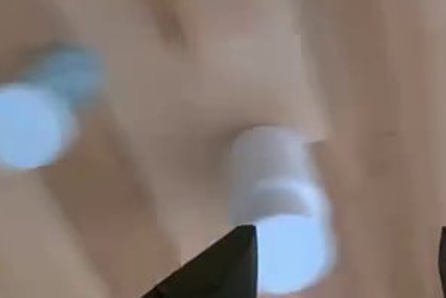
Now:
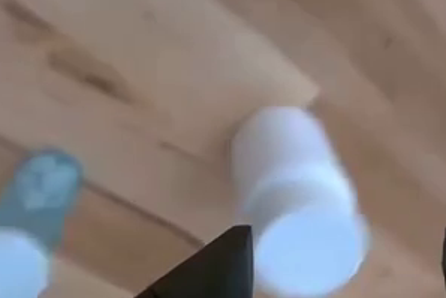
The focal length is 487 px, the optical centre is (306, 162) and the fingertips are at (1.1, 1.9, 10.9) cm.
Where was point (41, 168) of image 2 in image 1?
[69, 63]
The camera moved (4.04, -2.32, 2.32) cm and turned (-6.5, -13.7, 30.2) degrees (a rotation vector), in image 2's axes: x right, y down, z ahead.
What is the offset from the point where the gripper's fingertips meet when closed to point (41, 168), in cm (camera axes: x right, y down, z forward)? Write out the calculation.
Match in image 1: (69, 63)
Lens distortion: small
Corrected for the turn = (69, 63) rotated by (6.5, 13.7, -30.2) degrees = (164, 114)
Parallax in x = 164 - 41 = 123 px
Pixels from centre = 164 - 306 = -142 px
Depth = (focal length * move right - pixels from centre * move ahead) / parallax = (487 * 4.04 - (-142) * 2.32) / 123 = (1967.48 - (-329.44)) / 123 = 2296.92 / 123 = 18.7 cm
Right of the camera = (x - centre x) * depth / focal length = (41 - 306) * 18.7 / 487 = -10.2 cm
Down from the camera = (y - centre y) * depth / focal length = (168 - 162) * 18.7 / 487 = 0.2 cm
From the fingertips = (right, down, depth) - fingertips = (-10.2, 0.2, 18.7) - (1.1, 1.9, 10.9) = (-11.3, -1.7, 7.8) cm
Between the fingers? no
